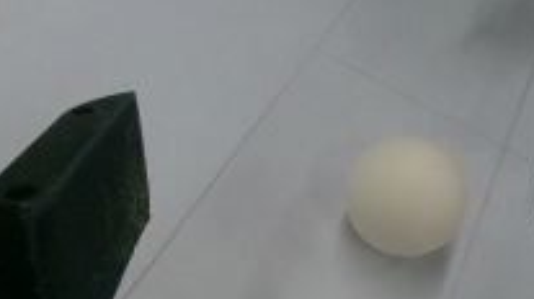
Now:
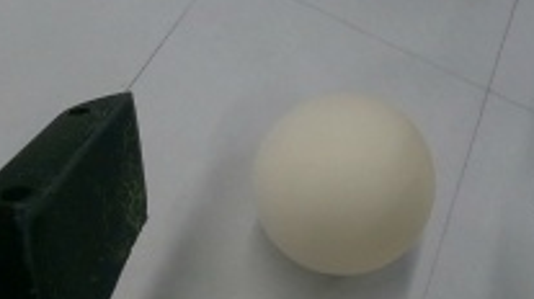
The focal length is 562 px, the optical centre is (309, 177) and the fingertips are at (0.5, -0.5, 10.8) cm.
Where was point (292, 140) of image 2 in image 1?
[374, 161]
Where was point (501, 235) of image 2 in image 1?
[512, 249]
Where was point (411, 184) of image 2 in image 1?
[452, 194]
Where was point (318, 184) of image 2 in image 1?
[393, 188]
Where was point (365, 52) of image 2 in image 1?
[416, 116]
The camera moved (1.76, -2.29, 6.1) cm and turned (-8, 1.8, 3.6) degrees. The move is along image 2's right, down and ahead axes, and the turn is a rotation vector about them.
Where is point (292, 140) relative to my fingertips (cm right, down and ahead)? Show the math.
Match in image 1: (374, 161)
Lens distortion: small
Corrected for the turn = (374, 161) rotated by (8, -1.8, -3.6) degrees = (353, 78)
Parallax in y = 78 − 140 = -62 px
Pixels from centre = 78 − 177 = -99 px
Depth = (focal length × move down − pixels from centre × move ahead) ÷ parallax = (562 × (-2.29) − (-99) × 6.1) ÷ (-62) = (-1286.98 − (-603.9)) ÷ (-62) = -683.08 ÷ (-62) = 11.0 cm
Right of the camera = (x − centre x) × depth ÷ focal length = (292 − 309) × 11.0 ÷ 562 = -0.3 cm
Down from the camera = (y − centre y) × depth ÷ focal length = (140 − 177) × 11.0 ÷ 562 = -0.7 cm
Offset = (right, down, depth) − fingertips = (-0.3, -0.7, 11.0) − (0.5, -0.5, 10.8) = (-0.8, -0.2, 0.2) cm
Is that point where the fingertips would close? yes
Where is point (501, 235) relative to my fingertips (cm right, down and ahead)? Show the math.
Match in image 1: (512, 249)
Lens distortion: small
Corrected for the turn = (512, 249) rotated by (8, -1.8, -3.6) degrees = (493, 158)
Parallax in y = 158 − 235 = -77 px
Pixels from centre = 158 − 177 = -19 px
Depth = (focal length × move down − pixels from centre × move ahead) ÷ parallax = (562 × (-2.29) − (-19) × 6.1) ÷ (-77) = (-1286.98 − (-115.9)) ÷ (-77) = -1171.08 ÷ (-77) = 15.2 cm
Right of the camera = (x − centre x) × depth ÷ focal length = (501 − 309) × 15.2 ÷ 562 = 5.2 cm
Down from the camera = (y − centre y) × depth ÷ focal length = (235 − 177) × 15.2 ÷ 562 = 1.6 cm
Offset = (right, down, depth) − fingertips = (5.2, 1.6, 15.2) − (0.5, -0.5, 10.8) = (4.7, 2.1, 4.4) cm
Is that point where the fingertips would close? no
